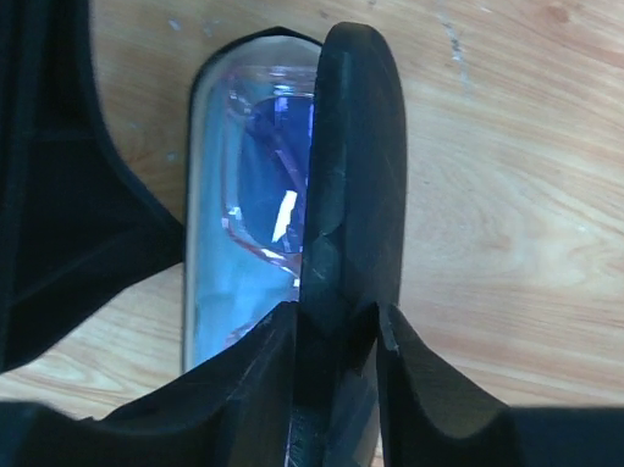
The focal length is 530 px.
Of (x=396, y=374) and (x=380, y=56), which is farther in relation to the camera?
(x=380, y=56)

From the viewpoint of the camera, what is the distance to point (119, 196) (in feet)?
0.496

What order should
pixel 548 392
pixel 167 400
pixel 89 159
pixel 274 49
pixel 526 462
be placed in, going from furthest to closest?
1. pixel 548 392
2. pixel 274 49
3. pixel 89 159
4. pixel 167 400
5. pixel 526 462

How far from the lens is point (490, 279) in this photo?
0.211 metres

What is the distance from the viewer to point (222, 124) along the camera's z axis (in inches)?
6.93

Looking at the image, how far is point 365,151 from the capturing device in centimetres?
13.7

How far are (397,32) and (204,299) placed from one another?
120 millimetres

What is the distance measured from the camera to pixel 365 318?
5.52 inches

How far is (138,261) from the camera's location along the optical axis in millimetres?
175

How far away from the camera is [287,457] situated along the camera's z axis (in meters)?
0.131

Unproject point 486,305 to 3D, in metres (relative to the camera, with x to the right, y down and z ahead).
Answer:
(0.073, 0.030, 0.213)

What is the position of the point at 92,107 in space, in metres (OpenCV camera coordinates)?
(-0.047, -0.027, 0.119)

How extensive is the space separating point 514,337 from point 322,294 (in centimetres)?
12.3

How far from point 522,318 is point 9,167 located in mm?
190

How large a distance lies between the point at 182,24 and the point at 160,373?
0.431ft

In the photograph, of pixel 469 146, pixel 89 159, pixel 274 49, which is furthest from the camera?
pixel 469 146

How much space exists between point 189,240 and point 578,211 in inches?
6.05

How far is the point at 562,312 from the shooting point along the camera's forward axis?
0.706 feet

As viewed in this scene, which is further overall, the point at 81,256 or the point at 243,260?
the point at 243,260

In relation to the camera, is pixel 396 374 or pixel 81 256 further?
pixel 81 256

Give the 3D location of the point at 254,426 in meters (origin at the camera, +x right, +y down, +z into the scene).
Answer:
(-0.009, 0.032, 0.088)

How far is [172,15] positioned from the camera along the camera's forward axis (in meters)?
0.188

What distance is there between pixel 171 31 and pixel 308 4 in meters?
0.049
